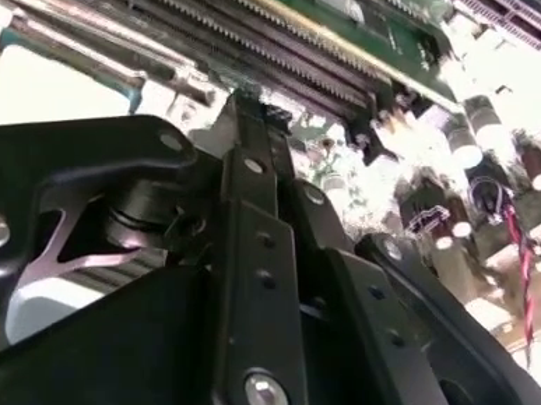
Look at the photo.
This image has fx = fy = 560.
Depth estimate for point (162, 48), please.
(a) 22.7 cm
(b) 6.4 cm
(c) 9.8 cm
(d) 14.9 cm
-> d
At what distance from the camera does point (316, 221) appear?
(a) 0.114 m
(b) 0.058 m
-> a
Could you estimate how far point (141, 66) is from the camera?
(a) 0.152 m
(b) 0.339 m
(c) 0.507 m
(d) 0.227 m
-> a
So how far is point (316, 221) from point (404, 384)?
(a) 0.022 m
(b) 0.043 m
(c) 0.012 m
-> b
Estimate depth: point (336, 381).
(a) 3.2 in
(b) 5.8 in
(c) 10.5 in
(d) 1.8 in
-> a
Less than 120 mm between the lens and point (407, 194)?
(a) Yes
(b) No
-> b
